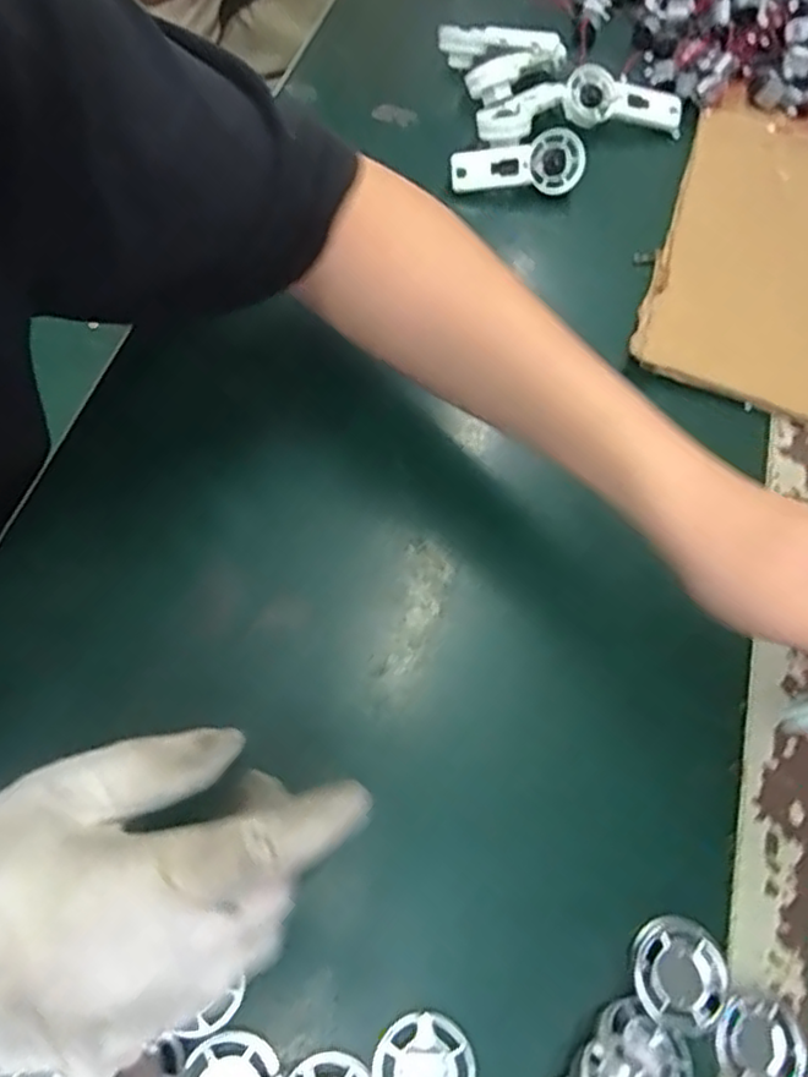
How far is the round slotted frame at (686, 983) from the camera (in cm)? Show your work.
Edges: (679, 916), (680, 1033)
Real size ≈ 5.1 cm
Size in the image = √((680 - 679)² + (1033 - 916)²) = 117 px
Focal length ≈ 760 px
Depth = focal length · real size / size in the image = 760 · 5.1 / 117 = 33.1 cm
